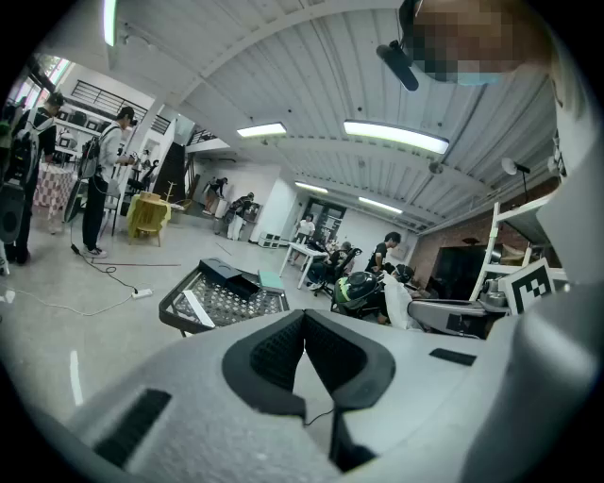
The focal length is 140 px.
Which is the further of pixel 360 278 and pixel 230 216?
pixel 230 216

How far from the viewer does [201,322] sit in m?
0.474

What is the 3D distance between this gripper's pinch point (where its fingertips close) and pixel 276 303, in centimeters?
84.4

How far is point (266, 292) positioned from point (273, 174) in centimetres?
463.6

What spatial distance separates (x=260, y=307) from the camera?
2.513ft

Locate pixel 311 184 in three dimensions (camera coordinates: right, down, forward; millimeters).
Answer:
(291, -1880, 4494)

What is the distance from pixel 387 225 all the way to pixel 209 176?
832.1 centimetres

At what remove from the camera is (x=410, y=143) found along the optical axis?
124.6 cm

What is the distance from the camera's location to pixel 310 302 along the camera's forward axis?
2.432 m

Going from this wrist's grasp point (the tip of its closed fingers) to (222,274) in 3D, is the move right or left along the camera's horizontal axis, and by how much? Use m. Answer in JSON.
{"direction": "left", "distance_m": 0.483}

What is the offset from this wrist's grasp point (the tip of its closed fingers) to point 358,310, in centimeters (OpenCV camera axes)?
(54.3, 64.2, 118.5)

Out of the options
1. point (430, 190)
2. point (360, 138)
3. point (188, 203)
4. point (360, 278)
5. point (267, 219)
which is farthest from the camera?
point (267, 219)

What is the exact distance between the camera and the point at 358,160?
276.3 centimetres

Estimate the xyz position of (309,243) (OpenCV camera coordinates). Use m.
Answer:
(0.149, 0.059, 3.509)

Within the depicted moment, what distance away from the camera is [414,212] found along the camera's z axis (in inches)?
136.38

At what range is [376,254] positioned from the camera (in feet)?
6.550

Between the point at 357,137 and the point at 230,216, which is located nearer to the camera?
the point at 357,137

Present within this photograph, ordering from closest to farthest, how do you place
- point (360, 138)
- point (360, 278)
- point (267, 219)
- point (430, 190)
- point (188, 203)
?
point (360, 278) → point (360, 138) → point (430, 190) → point (188, 203) → point (267, 219)

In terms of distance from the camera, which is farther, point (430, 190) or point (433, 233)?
point (433, 233)

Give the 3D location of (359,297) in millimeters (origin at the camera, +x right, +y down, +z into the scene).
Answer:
(520, 522, 1225)

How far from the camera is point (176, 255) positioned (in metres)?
1.920

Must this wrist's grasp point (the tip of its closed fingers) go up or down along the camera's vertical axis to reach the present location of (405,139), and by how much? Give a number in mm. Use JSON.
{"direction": "up", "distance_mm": 1231}

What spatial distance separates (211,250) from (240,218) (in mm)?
1605

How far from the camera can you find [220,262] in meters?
0.881

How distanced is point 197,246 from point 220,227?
6.752ft

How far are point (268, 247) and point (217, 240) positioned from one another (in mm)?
1921

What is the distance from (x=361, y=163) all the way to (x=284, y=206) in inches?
130.27
